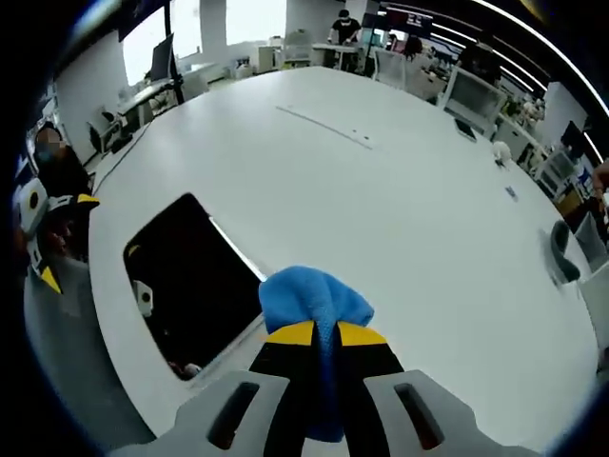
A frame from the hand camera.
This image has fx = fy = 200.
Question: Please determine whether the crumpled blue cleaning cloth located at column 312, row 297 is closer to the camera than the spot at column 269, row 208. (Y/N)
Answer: Y

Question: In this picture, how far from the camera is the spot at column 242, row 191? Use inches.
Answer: 11.1 in

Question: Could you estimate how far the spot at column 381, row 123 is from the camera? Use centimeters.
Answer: 44.1 cm

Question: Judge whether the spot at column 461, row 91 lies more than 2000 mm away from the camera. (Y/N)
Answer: N

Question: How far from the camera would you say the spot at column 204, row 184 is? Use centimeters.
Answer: 29.1 cm

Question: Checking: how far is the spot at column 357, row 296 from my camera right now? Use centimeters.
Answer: 12.3 cm

